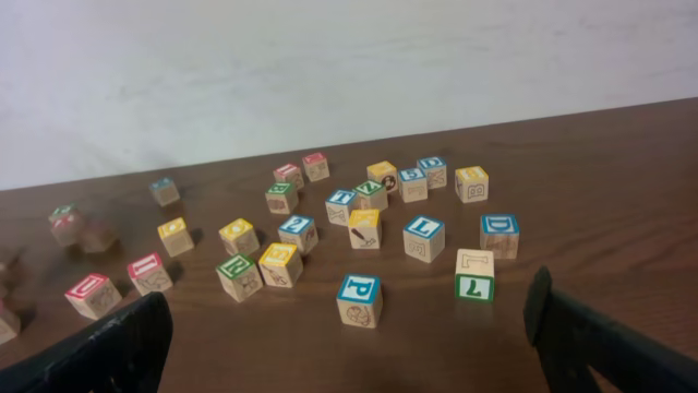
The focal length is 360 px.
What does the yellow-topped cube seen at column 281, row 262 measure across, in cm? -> The yellow-topped cube seen at column 281, row 262: about 4.1 cm.
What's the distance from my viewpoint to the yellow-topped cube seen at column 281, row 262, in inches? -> Close to 13.1 in.
